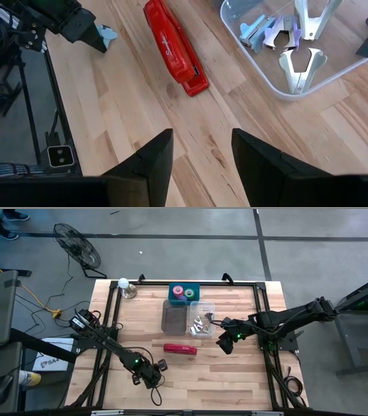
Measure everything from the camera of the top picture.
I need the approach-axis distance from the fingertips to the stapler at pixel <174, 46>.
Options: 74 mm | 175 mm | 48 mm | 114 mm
175 mm

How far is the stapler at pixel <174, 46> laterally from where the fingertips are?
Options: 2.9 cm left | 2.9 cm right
2.9 cm left

